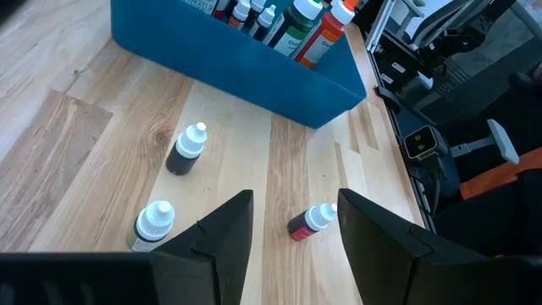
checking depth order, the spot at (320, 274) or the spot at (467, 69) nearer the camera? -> The spot at (320, 274).
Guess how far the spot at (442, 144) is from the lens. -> Around 39.4 centimeters.
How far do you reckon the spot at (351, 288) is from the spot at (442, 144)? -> Around 27.2 centimeters.
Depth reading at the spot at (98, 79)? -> Around 21.2 centimeters.
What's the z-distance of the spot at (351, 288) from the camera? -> Around 23.5 centimeters.
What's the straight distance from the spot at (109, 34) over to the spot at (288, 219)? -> Around 22.9 centimeters.
